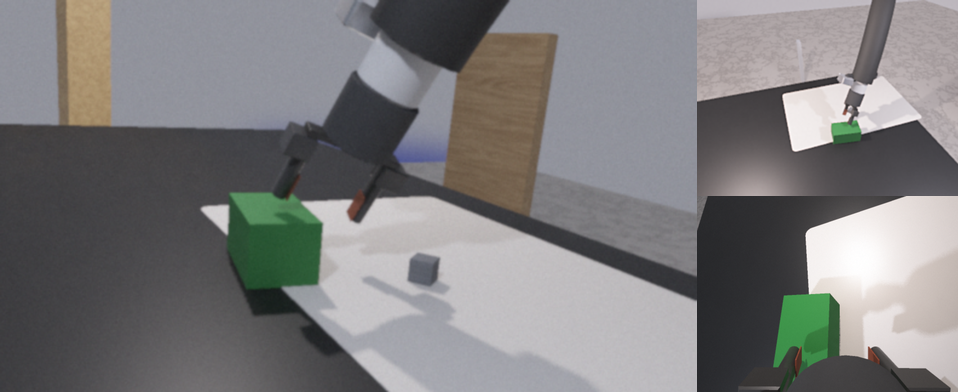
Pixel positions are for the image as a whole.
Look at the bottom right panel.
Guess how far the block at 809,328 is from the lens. 15.3 centimeters
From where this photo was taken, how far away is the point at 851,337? 18.8 centimeters
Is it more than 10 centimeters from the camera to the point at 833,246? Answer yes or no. yes
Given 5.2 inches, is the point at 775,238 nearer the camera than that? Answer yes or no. no
